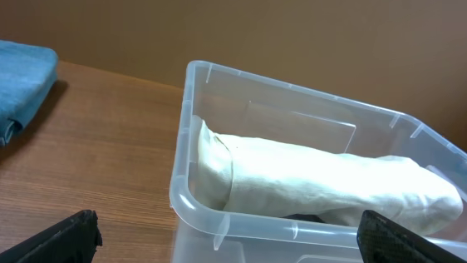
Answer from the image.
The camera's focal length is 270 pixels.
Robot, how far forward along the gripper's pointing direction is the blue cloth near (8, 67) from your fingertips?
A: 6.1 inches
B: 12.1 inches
B

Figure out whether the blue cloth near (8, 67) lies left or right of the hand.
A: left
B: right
A

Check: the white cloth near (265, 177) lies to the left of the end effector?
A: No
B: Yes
A

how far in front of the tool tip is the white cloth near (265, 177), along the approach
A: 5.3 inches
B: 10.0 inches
A

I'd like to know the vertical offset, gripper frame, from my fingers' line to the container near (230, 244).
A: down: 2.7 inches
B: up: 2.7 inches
A

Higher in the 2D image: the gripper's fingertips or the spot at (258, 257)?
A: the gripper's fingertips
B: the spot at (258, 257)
A

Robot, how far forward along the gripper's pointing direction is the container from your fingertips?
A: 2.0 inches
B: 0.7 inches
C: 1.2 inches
A

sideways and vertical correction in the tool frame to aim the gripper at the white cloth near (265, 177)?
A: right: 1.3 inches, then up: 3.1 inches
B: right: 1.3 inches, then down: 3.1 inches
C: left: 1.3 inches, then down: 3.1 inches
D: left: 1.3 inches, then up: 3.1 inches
B

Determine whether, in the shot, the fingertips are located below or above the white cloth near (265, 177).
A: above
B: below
B

